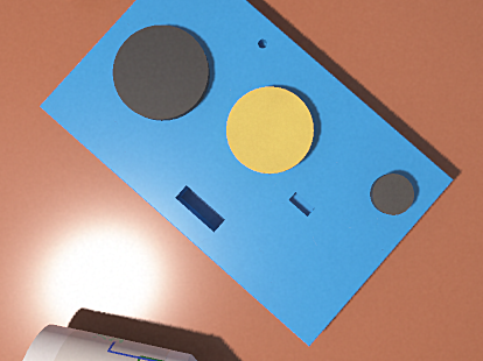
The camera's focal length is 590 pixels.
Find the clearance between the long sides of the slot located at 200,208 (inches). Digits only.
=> 0.4
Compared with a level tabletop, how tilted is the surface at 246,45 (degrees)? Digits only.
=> 0
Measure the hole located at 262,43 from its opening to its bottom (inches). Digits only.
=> 0.3
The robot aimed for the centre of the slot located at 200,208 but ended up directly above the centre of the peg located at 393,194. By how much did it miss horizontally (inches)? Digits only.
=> 4.2
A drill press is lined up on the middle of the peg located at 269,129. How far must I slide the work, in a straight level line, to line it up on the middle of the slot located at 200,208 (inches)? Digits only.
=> 2.3
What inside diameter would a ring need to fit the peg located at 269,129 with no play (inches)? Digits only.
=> 1.9
